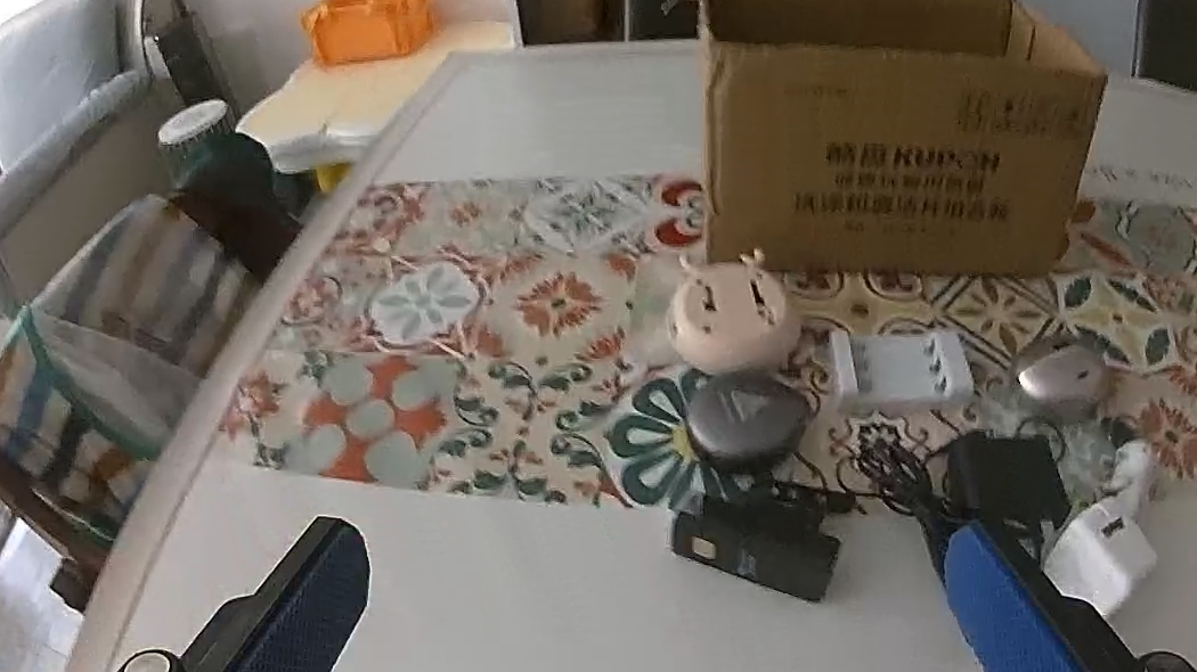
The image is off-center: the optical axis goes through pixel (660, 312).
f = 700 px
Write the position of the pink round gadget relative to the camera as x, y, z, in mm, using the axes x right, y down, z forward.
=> (39, -6, 366)
